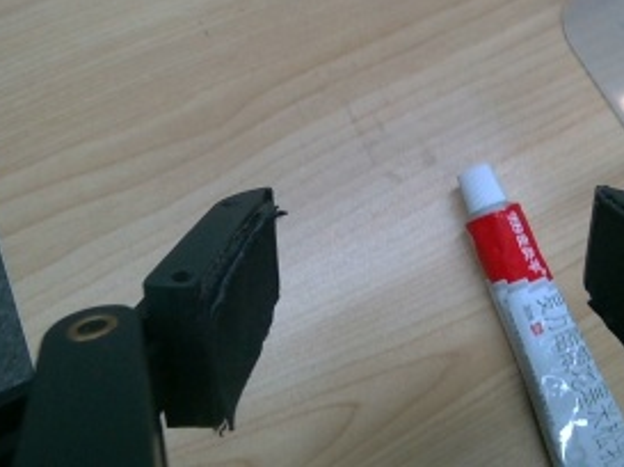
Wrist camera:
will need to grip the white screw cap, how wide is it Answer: Around 1.5 cm.
